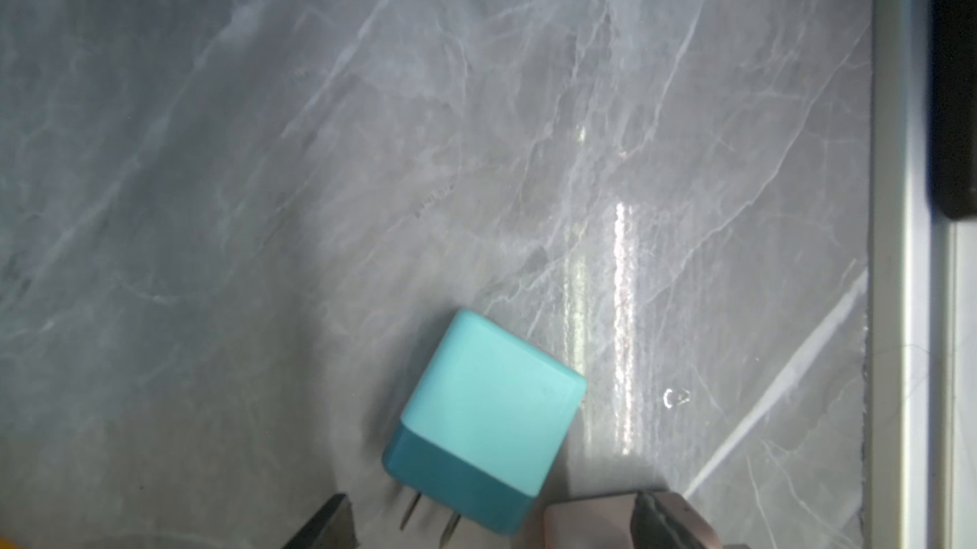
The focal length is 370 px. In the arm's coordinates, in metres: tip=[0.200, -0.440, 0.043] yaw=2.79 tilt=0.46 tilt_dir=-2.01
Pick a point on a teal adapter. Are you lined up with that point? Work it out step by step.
Teal adapter: at (486, 421)
Where the gripper would land: (494, 508)
Error right in the image ≈ -0.002 m
Error up in the image ≈ 0.022 m
Image right, in the arm's axes = (cos(yaw), sin(yaw)) = (cos(2.79), sin(2.79)) = (-0.939, 0.344)
Image up, in the arm's axes = (-sin(yaw), cos(yaw)) = (-0.344, -0.939)
Move = error right × image right + error up × image up = -0.002 × (-0.939, 0.344) + 0.022 × (-0.344, -0.939) = (-0.006, -0.021) m
New position = tip + move = (0.200, -0.440) + (-0.006, -0.021) = (0.194, -0.461) m
Distance to move = √((-0.006)² + (-0.021)²) = 0.022 m
Lined up (within 0.02 m)? 0.022 ≥ 0.02, so no
